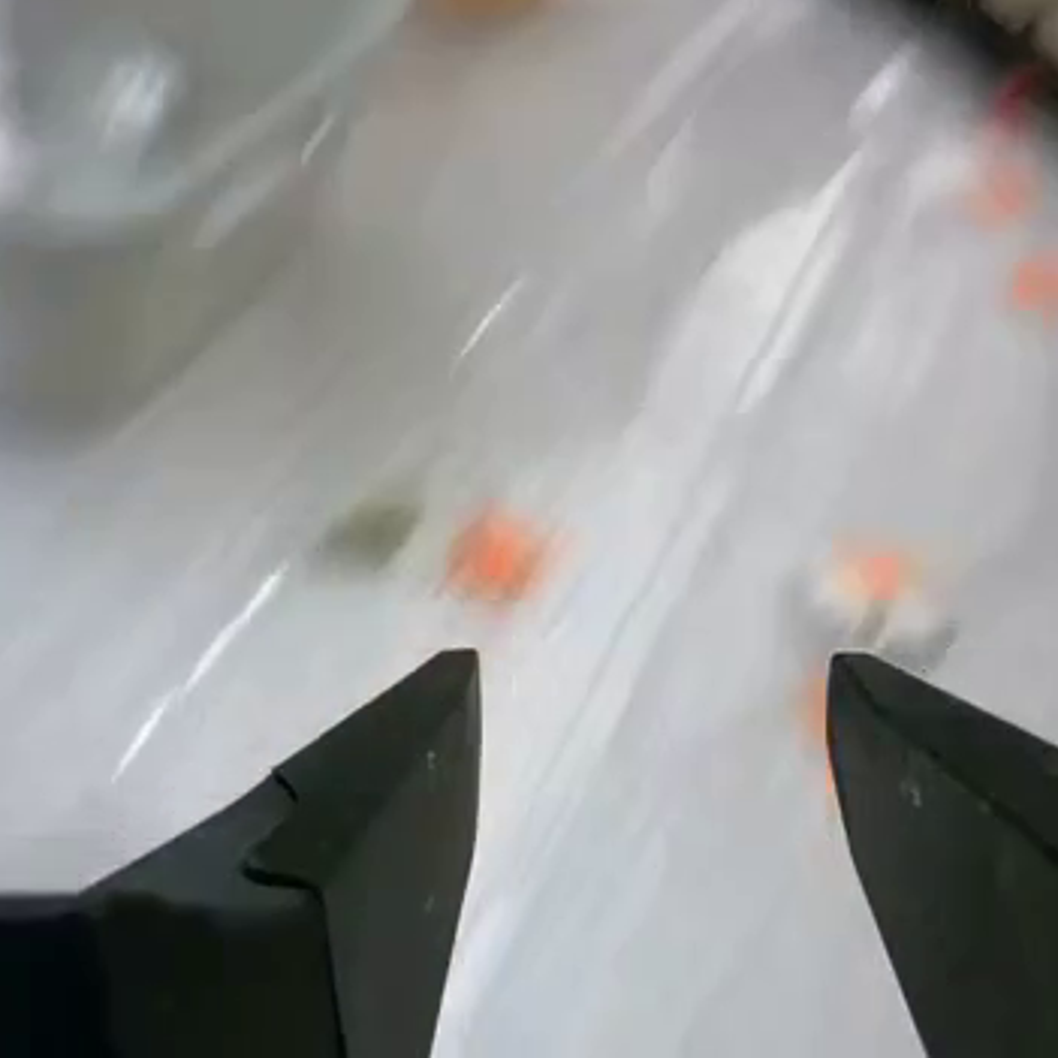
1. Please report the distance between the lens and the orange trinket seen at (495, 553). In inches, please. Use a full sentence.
Measured from the camera, the orange trinket seen at (495, 553) is 10.5 inches away.
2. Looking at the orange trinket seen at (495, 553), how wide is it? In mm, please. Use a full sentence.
To fit around the orange trinket seen at (495, 553), the fingers should spread 26 millimetres.
